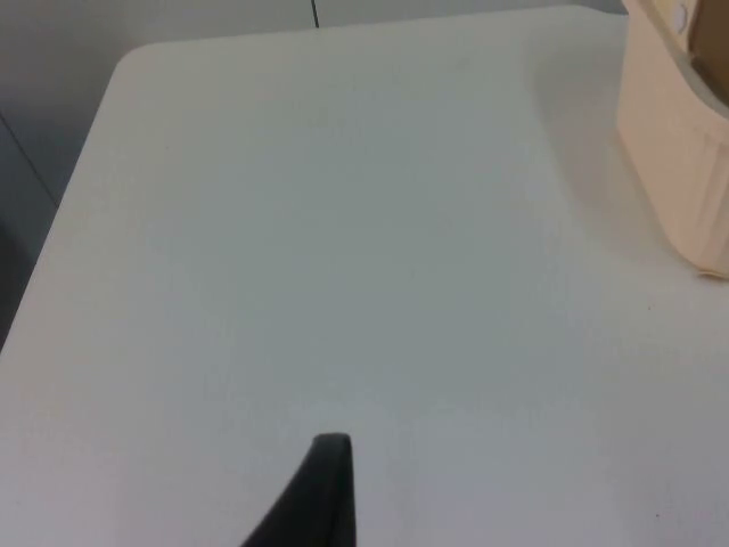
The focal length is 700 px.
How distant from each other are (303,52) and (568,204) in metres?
0.336

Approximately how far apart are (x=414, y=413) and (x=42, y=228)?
0.744 metres

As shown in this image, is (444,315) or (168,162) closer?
(444,315)

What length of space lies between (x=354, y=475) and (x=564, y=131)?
356 millimetres

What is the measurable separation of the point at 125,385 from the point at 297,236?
17.0cm

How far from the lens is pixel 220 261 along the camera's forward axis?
0.540 meters

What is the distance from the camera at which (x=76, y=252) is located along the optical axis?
1.841 ft

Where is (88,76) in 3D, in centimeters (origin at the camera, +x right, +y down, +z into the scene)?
(-31.7, -23.6, 79.6)

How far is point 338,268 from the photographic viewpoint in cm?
52.4

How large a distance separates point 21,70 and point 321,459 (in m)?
0.825

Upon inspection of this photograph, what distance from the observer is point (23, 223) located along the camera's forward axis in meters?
0.974

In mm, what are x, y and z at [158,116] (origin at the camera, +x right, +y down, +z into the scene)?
(-201, -162, 674)

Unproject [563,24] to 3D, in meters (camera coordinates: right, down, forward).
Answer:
(0.196, -0.265, 0.713)

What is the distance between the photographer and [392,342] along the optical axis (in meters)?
0.475

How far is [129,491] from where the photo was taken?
1.385 feet

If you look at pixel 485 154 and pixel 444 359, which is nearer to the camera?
pixel 444 359

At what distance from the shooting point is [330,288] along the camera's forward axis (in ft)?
1.679

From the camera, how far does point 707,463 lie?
402mm

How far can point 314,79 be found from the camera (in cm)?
69.2

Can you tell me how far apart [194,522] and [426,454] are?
14.0 centimetres
